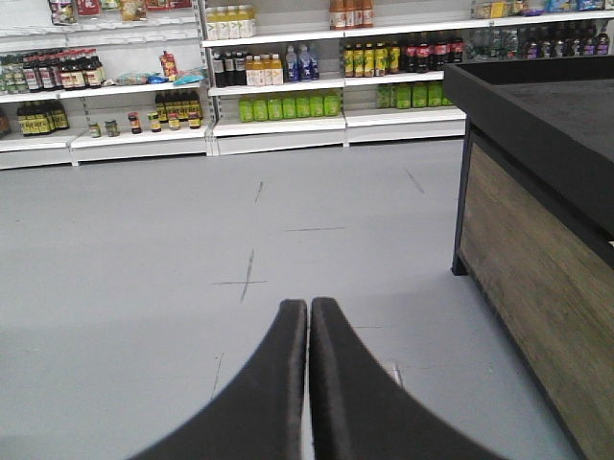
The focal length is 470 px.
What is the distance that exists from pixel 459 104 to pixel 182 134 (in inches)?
87.18

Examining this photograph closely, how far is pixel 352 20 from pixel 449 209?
1522 mm

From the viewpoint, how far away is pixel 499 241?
4.416 ft

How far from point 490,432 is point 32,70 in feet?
10.869

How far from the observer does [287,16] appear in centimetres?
325.5

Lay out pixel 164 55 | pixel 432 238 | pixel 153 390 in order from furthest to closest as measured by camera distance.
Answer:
pixel 164 55
pixel 432 238
pixel 153 390

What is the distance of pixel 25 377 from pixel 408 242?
144.5 cm

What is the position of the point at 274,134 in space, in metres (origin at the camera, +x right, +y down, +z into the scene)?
(-0.197, -0.554, 3.182)

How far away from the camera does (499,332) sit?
1478 millimetres

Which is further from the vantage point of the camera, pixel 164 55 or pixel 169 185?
pixel 164 55

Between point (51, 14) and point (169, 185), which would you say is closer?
point (169, 185)

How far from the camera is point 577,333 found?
96.8 cm

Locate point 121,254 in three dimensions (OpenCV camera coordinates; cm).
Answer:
(-79.6, 16.3, 208.0)

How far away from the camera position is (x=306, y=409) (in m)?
0.109

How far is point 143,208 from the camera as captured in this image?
2512 mm

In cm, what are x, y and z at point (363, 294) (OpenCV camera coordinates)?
(21.1, 27.9, 169.8)

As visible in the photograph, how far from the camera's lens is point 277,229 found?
7.207 feet

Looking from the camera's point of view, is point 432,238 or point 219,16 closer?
point 432,238

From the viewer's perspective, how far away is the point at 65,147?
318.0 centimetres

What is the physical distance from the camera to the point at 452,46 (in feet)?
10.275

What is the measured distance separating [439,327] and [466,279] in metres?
0.303

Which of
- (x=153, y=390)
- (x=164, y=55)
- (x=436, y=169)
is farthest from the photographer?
(x=164, y=55)

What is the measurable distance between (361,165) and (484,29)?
131.3 cm
